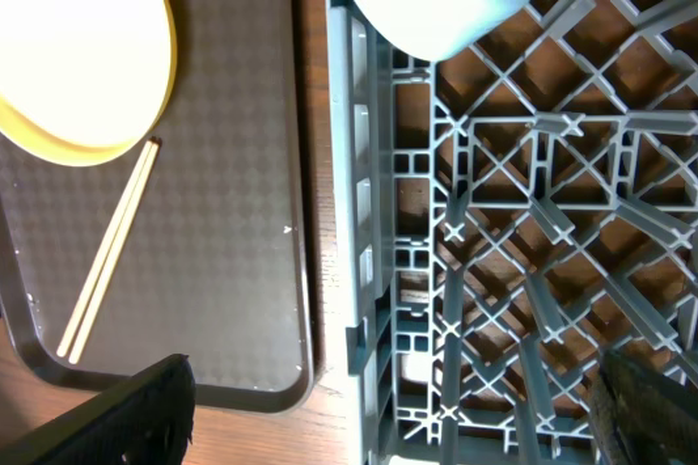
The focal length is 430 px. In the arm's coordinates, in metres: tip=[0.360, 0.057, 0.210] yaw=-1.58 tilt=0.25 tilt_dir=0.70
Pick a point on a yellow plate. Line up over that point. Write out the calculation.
Yellow plate: pixel (73, 58)
Going straight down, the gripper lands at: (438, 216)
Offset right in the picture ≈ -0.278 m
Offset up in the picture ≈ 0.110 m
Picture right, in the arm's axes = (cos(yaw), sin(yaw)) = (cos(-1.58), sin(-1.58)) = (-0.009, -1.000)
Picture up, in the arm's axes = (-sin(yaw), cos(yaw)) = (1.000, -0.009)
Move = offset right × picture right + offset up × picture up = -0.278 × (-0.009, -1.000) + 0.110 × (1.000, -0.009) = (0.113, 0.277) m
Target = tip + move = (0.360, 0.057) + (0.113, 0.277) = (0.473, 0.334) m
Distance to move = √(0.113² + 0.277²) = 0.299 m
Already lined up (within 0.02 m)? 0.299 ≥ 0.02, so no
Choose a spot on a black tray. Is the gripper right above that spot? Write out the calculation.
Black tray: pixel (208, 296)
Going straight down, the gripper lands at: (438, 216)
Offset right in the picture ≈ -0.192 m
Offset up in the picture ≈ -0.081 m
Picture right, in the arm's axes = (cos(yaw), sin(yaw)) = (cos(-1.58), sin(-1.58)) = (-0.009, -1.000)
Picture up, in the arm's axes = (-sin(yaw), cos(yaw)) = (1.000, -0.009)
Move = offset right × picture right + offset up × picture up = -0.192 × (-0.009, -1.000) + (-0.081) × (1.000, -0.009) = (-0.079, 0.193) m
Target = tip + move = (0.360, 0.057) + (-0.079, 0.193) = (0.281, 0.250) m
Distance to move = √((-0.079)² + 0.193²) = 0.209 m
Lined up (within 0.02 m)? 0.209 ≥ 0.02, so no
